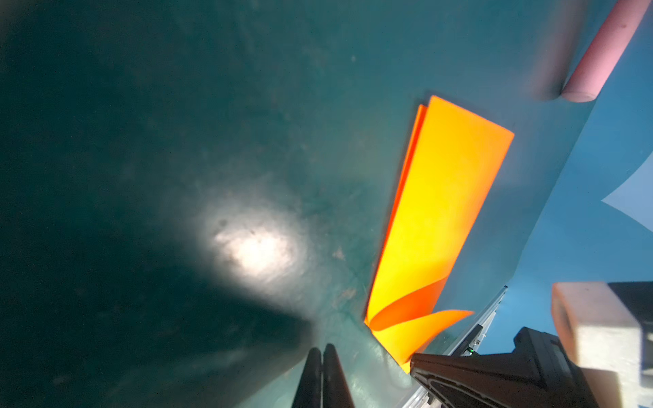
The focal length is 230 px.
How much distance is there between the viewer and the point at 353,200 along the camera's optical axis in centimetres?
8.4

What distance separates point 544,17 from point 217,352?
22.5 cm

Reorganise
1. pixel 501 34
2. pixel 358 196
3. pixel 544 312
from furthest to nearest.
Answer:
pixel 544 312 > pixel 501 34 > pixel 358 196

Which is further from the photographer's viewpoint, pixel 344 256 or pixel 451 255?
pixel 451 255

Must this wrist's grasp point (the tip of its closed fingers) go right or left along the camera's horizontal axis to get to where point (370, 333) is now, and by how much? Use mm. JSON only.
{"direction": "right", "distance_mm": 29}

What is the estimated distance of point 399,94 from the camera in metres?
0.08

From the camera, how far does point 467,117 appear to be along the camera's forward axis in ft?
0.37

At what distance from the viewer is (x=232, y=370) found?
7.6cm

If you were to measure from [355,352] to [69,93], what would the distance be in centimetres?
14.5

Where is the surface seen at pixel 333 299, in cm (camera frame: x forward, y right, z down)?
(9.8, 0.4, 3.2)

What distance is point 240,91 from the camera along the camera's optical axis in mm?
48

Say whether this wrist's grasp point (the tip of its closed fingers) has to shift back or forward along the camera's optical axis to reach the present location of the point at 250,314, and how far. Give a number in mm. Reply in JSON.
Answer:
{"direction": "back", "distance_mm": 22}

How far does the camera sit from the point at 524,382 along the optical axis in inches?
6.19

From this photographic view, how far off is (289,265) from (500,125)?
0.16 m

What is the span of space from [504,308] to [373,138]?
720 millimetres

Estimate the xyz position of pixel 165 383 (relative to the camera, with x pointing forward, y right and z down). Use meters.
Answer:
(0.062, -0.043, 0.041)

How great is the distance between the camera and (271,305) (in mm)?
76

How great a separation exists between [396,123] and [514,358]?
0.636ft

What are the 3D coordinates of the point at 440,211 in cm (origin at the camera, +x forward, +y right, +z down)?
(13.4, 6.9, -0.4)

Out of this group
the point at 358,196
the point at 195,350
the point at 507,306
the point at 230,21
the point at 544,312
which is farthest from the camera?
the point at 507,306

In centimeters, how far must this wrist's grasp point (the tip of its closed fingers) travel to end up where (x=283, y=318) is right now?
2.5

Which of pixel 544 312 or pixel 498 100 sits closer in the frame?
pixel 498 100

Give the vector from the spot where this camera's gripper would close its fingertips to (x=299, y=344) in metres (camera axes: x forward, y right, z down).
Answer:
(0.000, -0.009, -0.003)

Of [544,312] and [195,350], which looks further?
[544,312]

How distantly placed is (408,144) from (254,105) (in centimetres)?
6.5

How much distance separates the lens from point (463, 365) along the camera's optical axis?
0.564 ft

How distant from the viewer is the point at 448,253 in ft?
0.57
